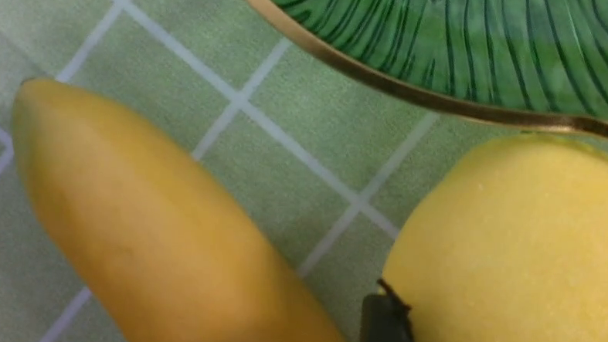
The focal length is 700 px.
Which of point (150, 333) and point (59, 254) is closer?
point (150, 333)

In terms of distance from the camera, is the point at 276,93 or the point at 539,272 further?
the point at 276,93

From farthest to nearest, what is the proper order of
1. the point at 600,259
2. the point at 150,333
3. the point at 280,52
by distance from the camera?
the point at 280,52, the point at 150,333, the point at 600,259

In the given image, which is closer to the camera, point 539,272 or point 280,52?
point 539,272

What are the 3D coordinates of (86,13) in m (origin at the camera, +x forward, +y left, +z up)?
(0.178, 0.055, 0.040)

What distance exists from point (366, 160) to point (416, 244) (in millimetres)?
50

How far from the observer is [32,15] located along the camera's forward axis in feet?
0.597

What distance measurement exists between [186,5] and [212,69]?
0.017m

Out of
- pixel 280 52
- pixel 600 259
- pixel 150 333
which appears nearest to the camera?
pixel 600 259

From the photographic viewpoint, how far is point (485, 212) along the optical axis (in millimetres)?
111

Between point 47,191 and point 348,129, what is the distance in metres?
0.068

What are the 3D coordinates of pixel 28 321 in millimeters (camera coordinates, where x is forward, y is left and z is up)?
(180, 70, -39)

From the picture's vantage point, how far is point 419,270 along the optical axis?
0.113 metres

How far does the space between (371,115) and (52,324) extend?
9.7 centimetres

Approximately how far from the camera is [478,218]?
11.1 cm

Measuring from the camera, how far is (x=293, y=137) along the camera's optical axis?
16.8 cm

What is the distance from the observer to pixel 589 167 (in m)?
0.113

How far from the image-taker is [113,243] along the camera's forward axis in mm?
132

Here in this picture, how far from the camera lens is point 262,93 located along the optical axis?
169mm

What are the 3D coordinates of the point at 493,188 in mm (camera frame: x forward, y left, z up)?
(114, -31, -3)

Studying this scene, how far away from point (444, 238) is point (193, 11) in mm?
93

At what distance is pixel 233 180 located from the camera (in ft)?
0.560
